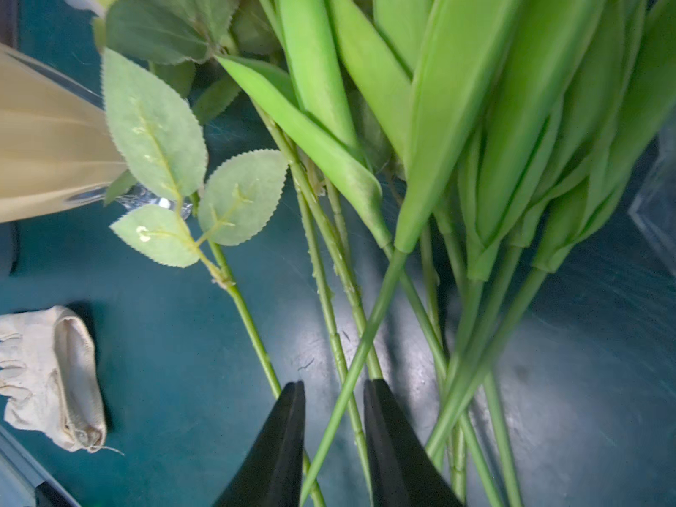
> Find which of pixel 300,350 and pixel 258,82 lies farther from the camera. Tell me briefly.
In this photo, of pixel 300,350 and pixel 258,82, the more distant one is pixel 300,350.
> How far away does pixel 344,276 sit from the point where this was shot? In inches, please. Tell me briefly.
The depth of pixel 344,276 is 4.9 in.
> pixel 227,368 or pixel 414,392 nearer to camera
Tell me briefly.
Between pixel 227,368 and pixel 414,392, the one more in the foreground is pixel 414,392.
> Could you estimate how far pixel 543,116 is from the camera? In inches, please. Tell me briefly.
The depth of pixel 543,116 is 3.2 in.
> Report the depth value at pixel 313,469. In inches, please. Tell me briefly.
The z-distance from the camera to pixel 313,469 is 5.7 in.
